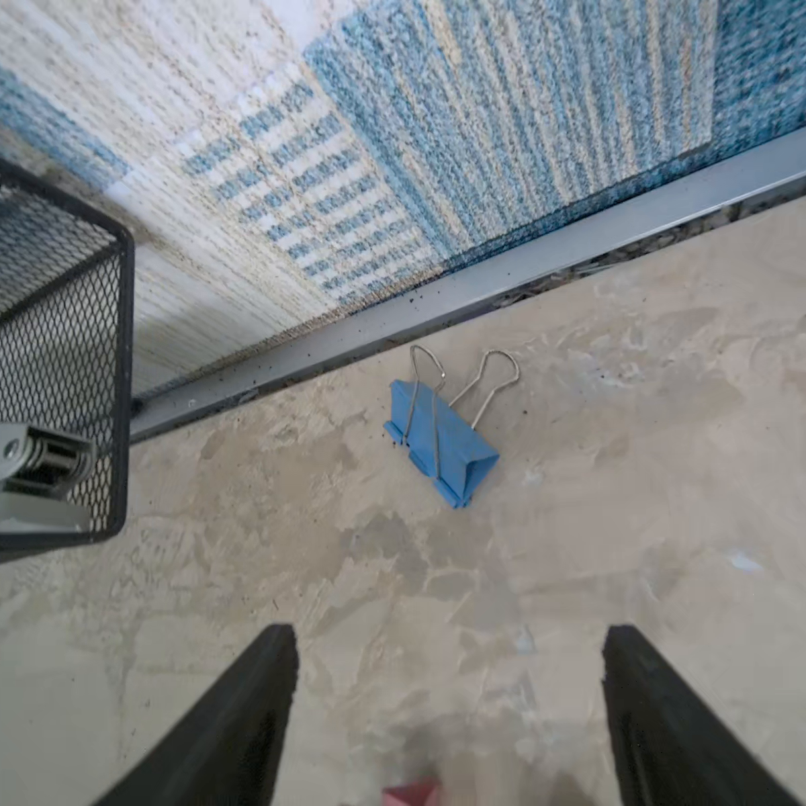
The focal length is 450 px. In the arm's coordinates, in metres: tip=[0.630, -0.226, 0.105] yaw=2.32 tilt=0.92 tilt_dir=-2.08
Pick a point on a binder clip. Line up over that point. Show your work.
Binder clip: at (449, 451)
Going straight down, the gripper lands at: (534, 622)
Error right in the picture ≈ -0.025 m
Error up in the picture ≈ 0.057 m
Picture right, in the arm's axes = (cos(yaw), sin(yaw)) = (cos(2.32), sin(2.32)) = (-0.681, 0.732)
Picture up, in the arm's axes = (-sin(yaw), cos(yaw)) = (-0.732, -0.681)
Move = error right × picture right + error up × picture up = -0.025 × (-0.681, 0.732) + 0.057 × (-0.732, -0.681) = (-0.025, -0.057) m
New position = tip + move = (0.630, -0.226) + (-0.025, -0.057) = (0.605, -0.283) m
Length of the move = √((-0.025)² + (-0.057)²) = 0.062 m
Lined up to begin with (within 0.02 m)? 0.062 ≥ 0.02, so no
